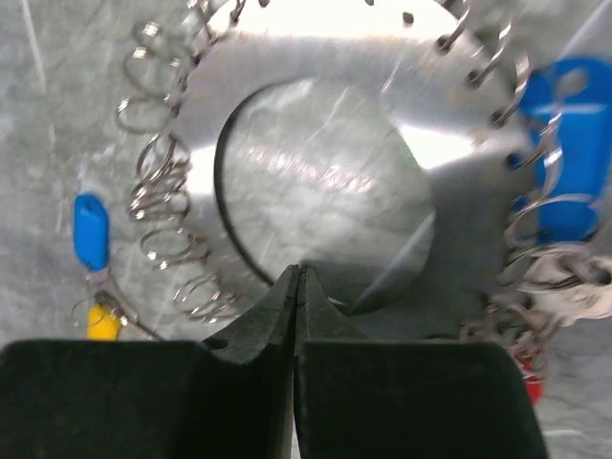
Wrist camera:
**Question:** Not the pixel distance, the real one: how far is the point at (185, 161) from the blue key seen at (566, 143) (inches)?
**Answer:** roughly 5.2 in

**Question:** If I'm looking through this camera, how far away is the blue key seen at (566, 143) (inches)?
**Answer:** roughly 3.6 in

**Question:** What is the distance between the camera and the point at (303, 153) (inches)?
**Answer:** roughly 5.2 in

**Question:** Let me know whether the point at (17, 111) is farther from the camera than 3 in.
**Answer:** yep

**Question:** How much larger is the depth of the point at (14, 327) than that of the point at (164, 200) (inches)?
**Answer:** roughly 5.5 in

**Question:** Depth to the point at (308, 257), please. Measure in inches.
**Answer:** roughly 5.8 in

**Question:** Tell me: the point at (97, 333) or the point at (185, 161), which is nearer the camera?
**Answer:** the point at (185, 161)

